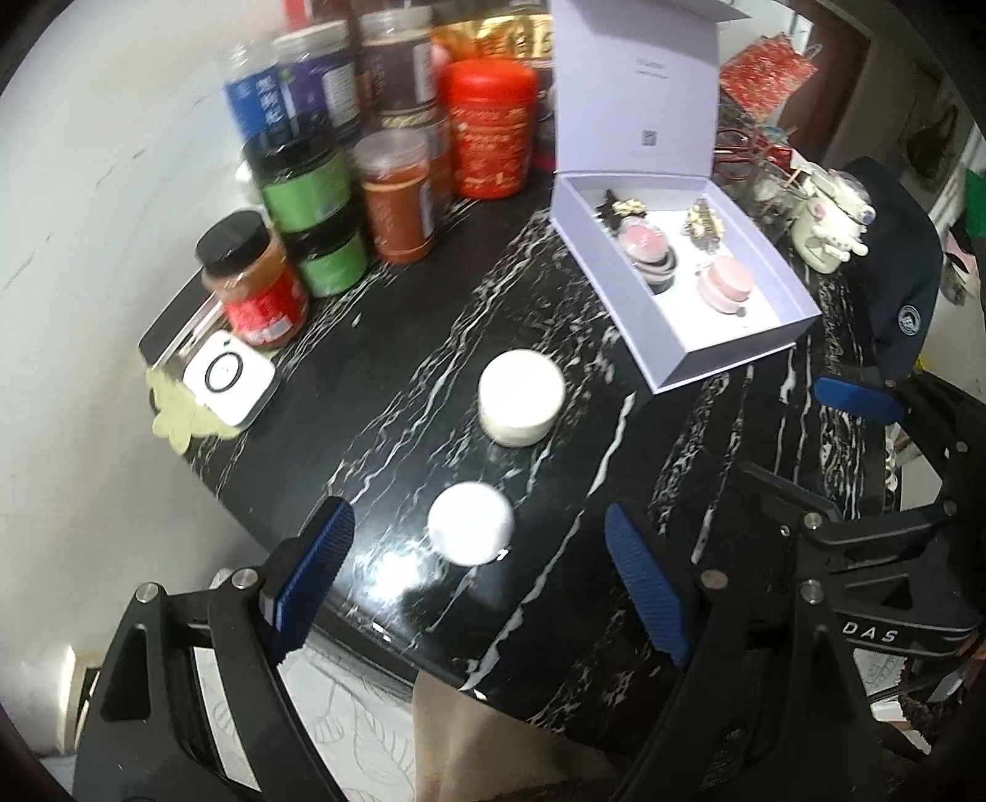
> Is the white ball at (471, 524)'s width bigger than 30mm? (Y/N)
Y
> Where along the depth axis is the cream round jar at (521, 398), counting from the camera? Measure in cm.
~23.1cm
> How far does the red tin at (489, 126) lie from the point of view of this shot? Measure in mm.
~306mm
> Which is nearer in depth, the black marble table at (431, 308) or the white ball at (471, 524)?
the white ball
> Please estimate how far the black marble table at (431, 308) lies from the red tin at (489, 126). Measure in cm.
~19.7cm
